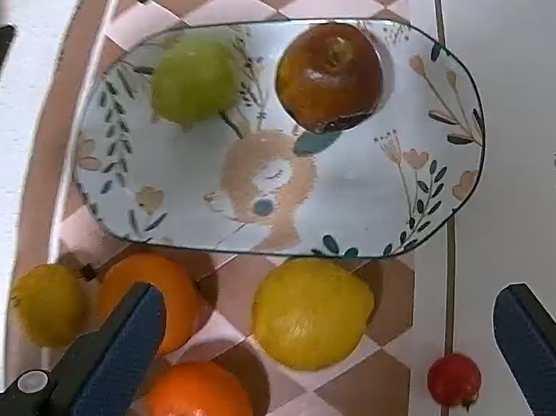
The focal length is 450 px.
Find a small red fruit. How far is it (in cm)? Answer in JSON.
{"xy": [454, 377], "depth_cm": 21.8}
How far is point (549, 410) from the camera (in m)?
0.075
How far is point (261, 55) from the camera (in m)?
0.304
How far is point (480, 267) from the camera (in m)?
0.256
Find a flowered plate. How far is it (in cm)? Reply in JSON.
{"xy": [244, 181], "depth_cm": 28.3}
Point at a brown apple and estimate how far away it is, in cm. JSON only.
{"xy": [329, 77], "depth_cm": 24.0}
